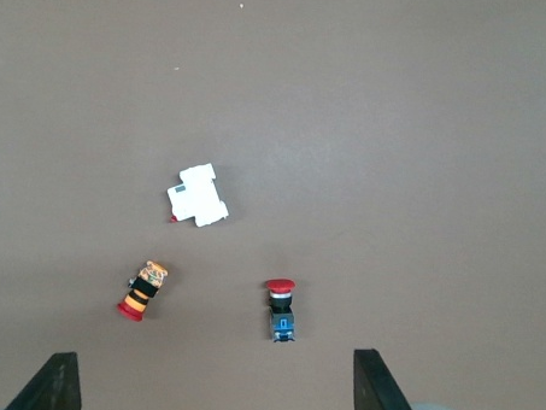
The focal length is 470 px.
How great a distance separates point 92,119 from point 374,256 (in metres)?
0.437

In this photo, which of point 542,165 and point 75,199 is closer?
point 75,199

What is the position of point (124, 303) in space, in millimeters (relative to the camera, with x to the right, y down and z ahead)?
(-196, 129, 608)

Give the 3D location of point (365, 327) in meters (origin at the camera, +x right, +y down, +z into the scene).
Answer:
(0.130, 0.172, 0.669)

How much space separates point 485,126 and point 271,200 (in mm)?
327

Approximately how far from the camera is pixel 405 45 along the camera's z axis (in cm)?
66.9

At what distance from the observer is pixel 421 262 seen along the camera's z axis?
67.6 centimetres

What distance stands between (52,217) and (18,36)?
0.255 m

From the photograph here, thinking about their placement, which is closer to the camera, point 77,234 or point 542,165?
point 77,234

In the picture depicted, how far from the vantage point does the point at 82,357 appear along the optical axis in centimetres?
63.1

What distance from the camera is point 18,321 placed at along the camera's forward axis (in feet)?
2.039

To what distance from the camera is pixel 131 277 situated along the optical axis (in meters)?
0.636

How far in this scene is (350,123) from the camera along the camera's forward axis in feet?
2.175

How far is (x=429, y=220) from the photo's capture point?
26.61 inches

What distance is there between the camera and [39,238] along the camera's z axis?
2.042ft

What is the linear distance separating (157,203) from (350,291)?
296mm

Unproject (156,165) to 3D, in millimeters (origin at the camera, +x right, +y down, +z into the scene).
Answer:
(-162, -54, 637)

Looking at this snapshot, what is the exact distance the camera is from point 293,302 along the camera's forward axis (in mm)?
659

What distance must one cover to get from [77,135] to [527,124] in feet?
2.102

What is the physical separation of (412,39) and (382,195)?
0.229 meters
